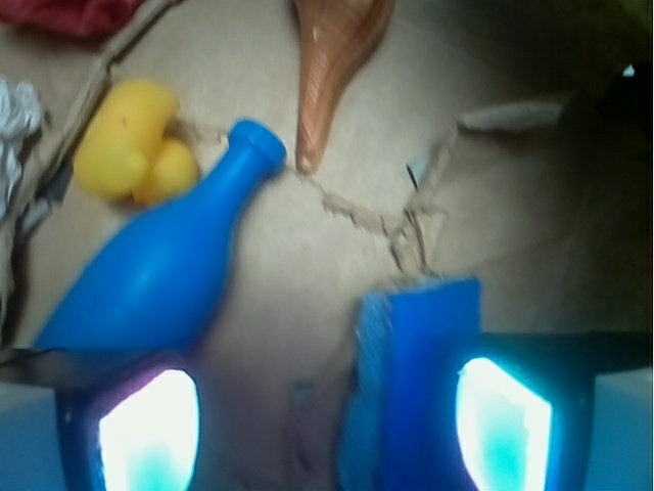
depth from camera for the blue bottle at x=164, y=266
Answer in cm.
7.9 cm
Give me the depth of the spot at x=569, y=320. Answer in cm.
10.1 cm
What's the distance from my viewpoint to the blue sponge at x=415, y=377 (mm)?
79 mm
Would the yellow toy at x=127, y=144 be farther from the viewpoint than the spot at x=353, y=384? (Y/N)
N
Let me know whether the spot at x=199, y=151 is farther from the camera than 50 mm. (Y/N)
Y
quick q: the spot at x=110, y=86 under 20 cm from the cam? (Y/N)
Y
